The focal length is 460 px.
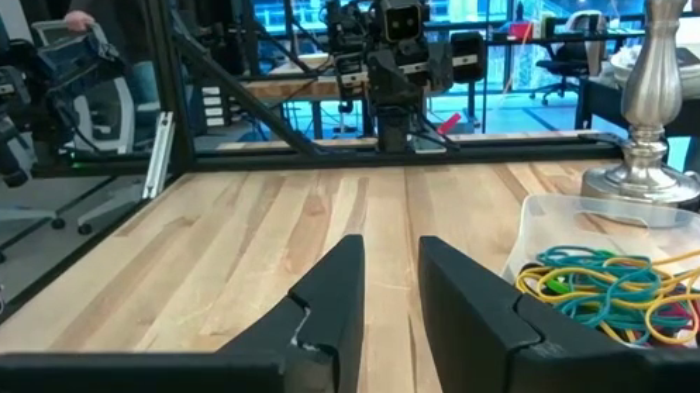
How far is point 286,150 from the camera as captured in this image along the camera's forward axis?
0.821 metres

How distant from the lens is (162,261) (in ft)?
1.658

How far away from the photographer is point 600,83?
1346 millimetres

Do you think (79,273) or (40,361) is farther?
(79,273)

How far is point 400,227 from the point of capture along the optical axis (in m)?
0.549

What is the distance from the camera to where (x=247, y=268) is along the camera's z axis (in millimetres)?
481

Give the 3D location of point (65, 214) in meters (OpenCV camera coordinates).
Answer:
(-1.470, 0.094, 2.382)

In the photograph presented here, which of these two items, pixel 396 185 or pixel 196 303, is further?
pixel 396 185

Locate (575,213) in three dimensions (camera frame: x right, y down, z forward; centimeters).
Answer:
(27.4, 2.0, 55.3)

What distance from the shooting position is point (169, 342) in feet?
1.232

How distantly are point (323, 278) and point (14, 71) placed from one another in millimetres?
818

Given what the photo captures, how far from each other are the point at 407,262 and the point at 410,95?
23.0cm

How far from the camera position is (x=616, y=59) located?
1309mm

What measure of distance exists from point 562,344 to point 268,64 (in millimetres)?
2269

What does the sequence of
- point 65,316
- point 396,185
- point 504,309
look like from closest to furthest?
point 504,309 → point 65,316 → point 396,185

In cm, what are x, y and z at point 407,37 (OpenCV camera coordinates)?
(7.3, -20.1, 57.3)

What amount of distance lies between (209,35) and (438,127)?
4.470ft

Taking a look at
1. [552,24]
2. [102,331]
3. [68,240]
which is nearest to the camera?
[102,331]

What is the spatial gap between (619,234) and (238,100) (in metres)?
0.587

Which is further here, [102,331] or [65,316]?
[65,316]

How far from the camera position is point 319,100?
174.2 centimetres

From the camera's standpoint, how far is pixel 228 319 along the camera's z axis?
401 millimetres

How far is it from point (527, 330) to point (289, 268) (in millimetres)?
424
